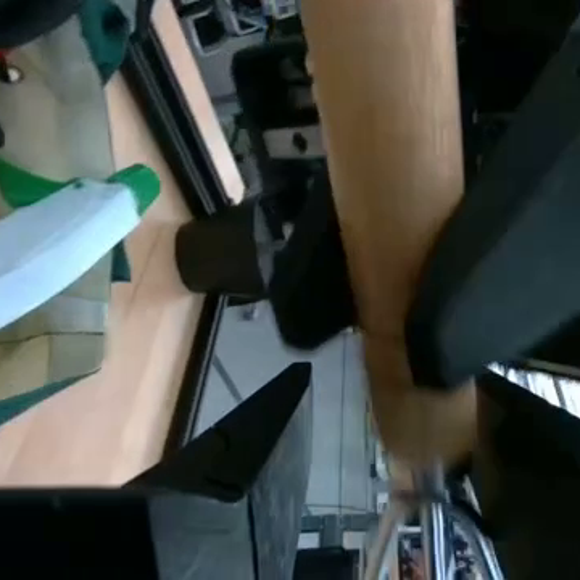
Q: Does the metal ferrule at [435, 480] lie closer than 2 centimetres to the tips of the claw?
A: nope
